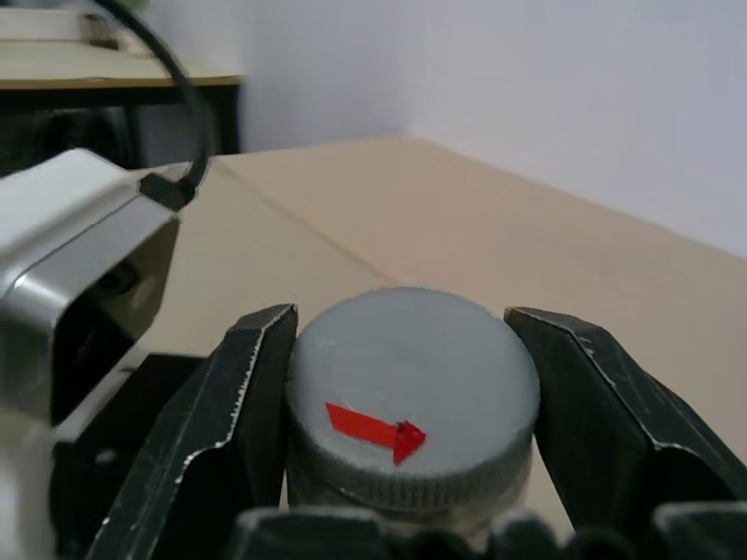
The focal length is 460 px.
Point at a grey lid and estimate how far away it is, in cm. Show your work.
Pixel: (421, 356)
Opposite edges: (288, 399), (538, 399)
Size in the image = 538 − 288 = 250 px
Actual size ≈ 4.2 cm
Depth = focal length × actual size / size in the image = 460 × 4.2 / 250 = 7.7 cm
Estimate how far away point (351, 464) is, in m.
0.070
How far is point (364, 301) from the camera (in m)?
0.098
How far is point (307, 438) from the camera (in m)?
0.074
